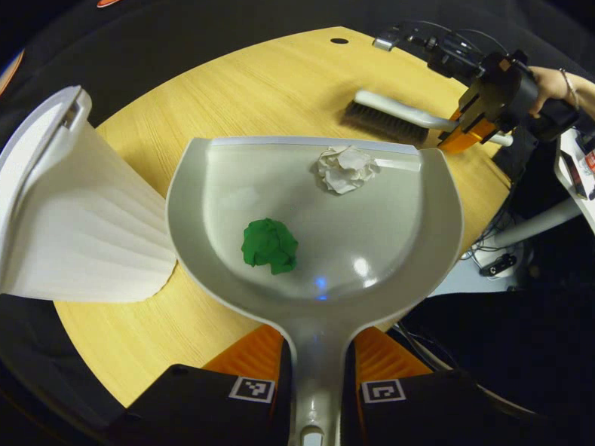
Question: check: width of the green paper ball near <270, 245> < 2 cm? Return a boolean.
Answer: false

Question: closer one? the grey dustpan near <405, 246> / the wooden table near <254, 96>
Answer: the grey dustpan

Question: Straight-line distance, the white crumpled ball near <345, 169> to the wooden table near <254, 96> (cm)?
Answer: around 29.2 cm

